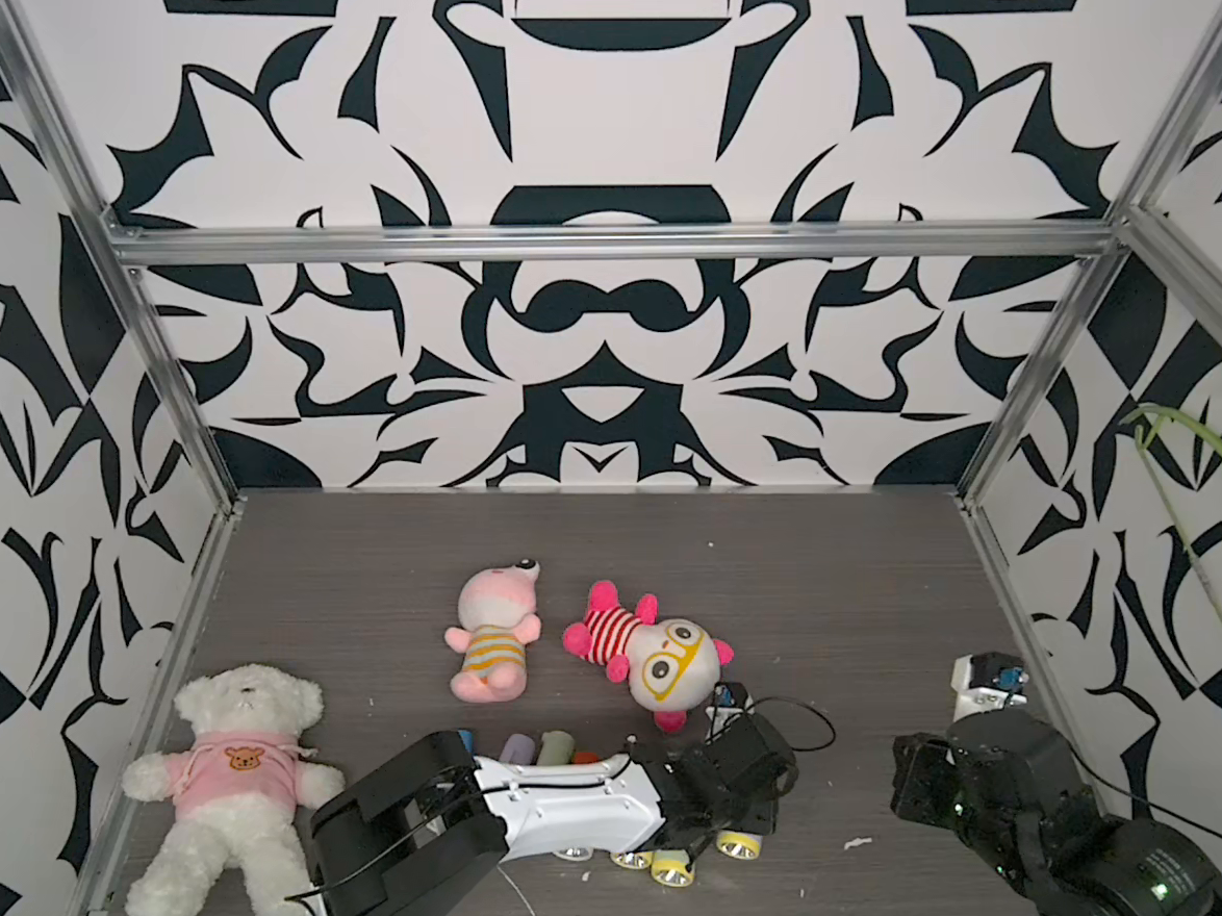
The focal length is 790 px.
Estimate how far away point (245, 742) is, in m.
0.863
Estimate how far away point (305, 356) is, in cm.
107.6
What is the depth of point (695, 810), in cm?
64.5
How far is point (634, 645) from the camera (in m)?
0.979
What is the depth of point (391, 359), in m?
1.085
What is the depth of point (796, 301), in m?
1.030
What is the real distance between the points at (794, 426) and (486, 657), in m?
0.587
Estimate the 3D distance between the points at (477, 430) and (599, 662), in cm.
41.1
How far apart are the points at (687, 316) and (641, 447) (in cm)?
22.4
